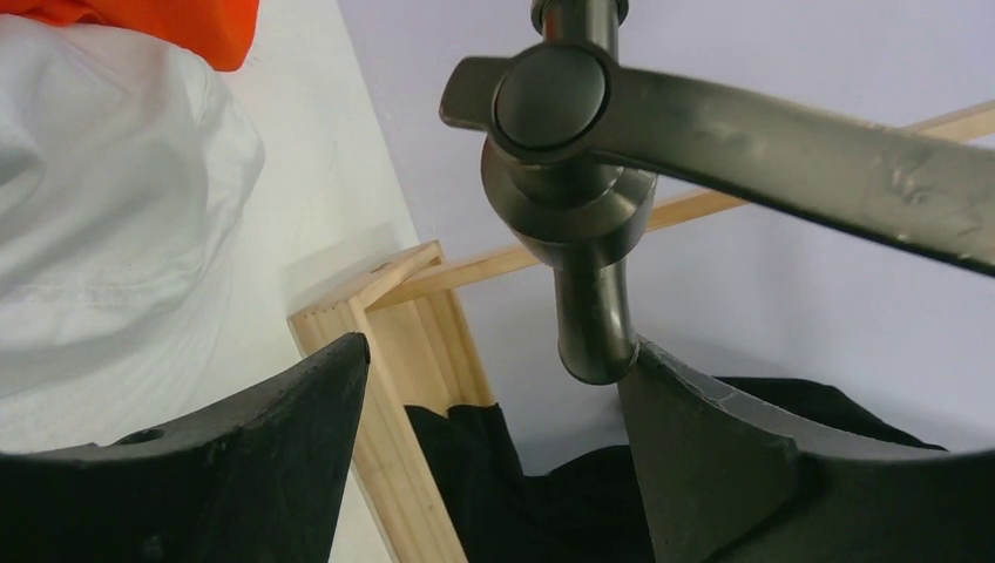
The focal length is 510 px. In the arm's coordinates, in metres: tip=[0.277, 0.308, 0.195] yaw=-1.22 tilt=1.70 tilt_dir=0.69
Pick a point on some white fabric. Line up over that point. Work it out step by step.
White fabric: at (133, 146)
Spot straight below the gripper: (18, 483)
Offset right in the picture ≈ -0.085 m, after correcting for the viewing angle (in raw pixels, the point is right of the landing spot)
Offset up in the picture ≈ 0.051 m
Picture right, in the arm's axes = (cos(yaw), sin(yaw)) = (cos(-1.22), sin(-1.22)) = (0.344, -0.939)
Picture up, in the arm's axes = (-sin(yaw), cos(yaw)) = (0.939, 0.344)
Move = offset right × picture right + offset up × picture up = -0.085 × (0.344, -0.939) + 0.051 × (0.939, 0.344) = (0.019, 0.097) m
Goal = tip + move = (0.277, 0.308) + (0.019, 0.097) = (0.296, 0.405) m
Distance to move = √(0.019² + 0.097²) = 0.099 m
Lined up before moving (within 0.02 m)? 0.099 ≥ 0.02, so no
